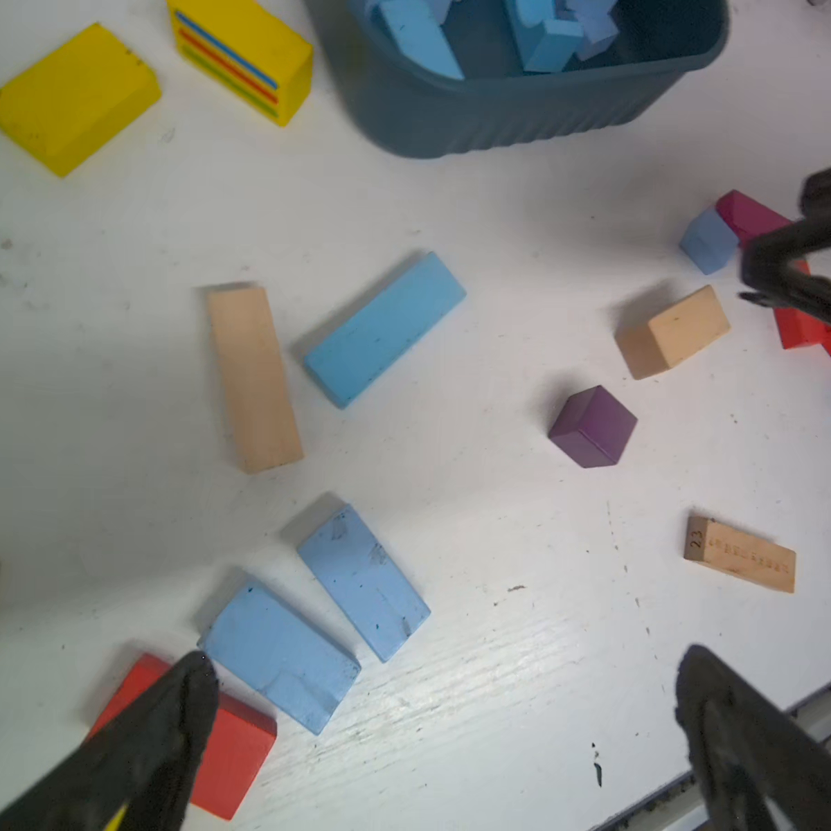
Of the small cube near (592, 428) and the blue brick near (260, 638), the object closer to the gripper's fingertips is the blue brick.
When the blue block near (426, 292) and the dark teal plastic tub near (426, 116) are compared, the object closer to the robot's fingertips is the blue block.
